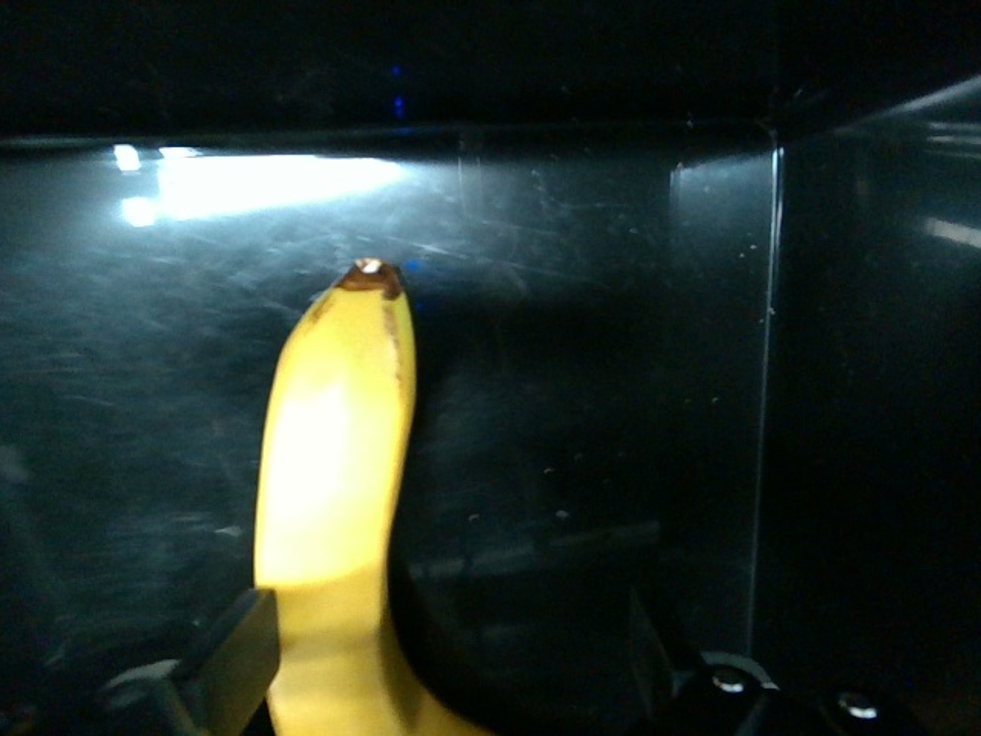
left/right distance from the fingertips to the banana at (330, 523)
Close to 3.0cm left.
